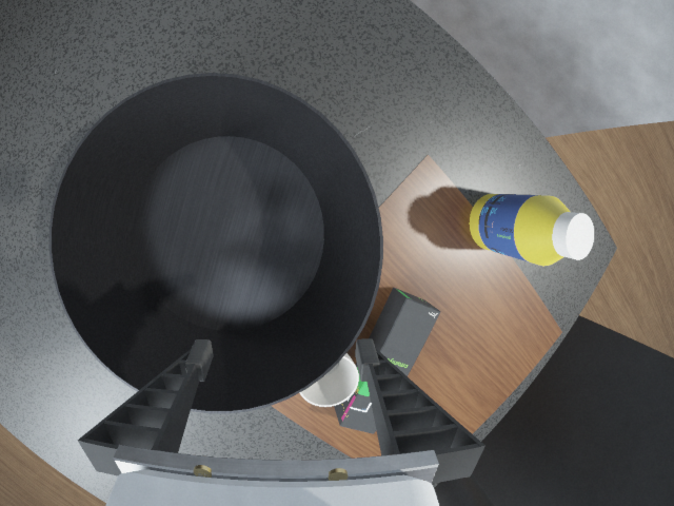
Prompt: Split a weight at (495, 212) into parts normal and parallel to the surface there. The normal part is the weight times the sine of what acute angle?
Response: 0 degrees

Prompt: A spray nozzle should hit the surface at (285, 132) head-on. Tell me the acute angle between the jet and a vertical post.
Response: 76 degrees

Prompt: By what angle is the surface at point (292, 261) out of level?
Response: 0 degrees

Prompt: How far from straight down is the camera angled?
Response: 14 degrees

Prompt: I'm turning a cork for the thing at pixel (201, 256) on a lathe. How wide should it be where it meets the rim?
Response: 19 centimeters

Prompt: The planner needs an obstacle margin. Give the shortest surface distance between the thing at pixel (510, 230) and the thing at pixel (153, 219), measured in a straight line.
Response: 11 centimeters

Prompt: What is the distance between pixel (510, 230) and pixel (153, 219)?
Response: 26 centimeters

